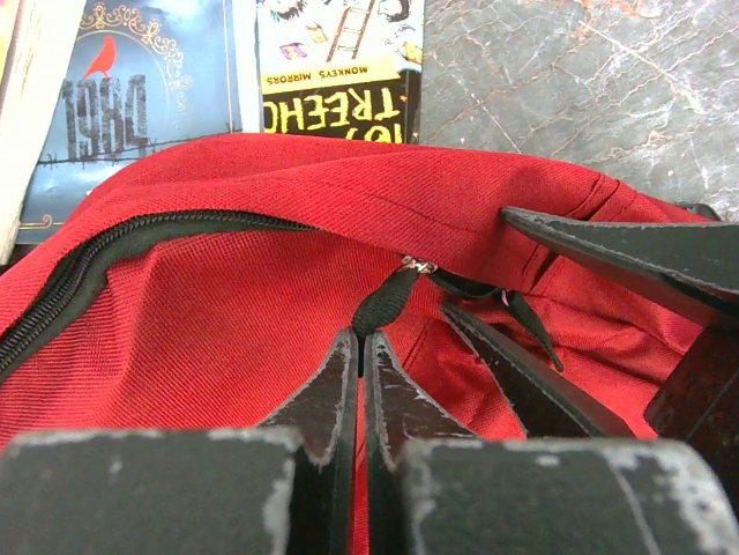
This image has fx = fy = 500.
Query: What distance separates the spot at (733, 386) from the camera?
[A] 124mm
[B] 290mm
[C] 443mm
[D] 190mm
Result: [A] 124mm
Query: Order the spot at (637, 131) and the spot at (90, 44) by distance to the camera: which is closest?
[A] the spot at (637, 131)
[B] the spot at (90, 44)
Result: [B] the spot at (90, 44)
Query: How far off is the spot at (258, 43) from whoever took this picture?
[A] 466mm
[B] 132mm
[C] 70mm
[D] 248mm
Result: [D] 248mm
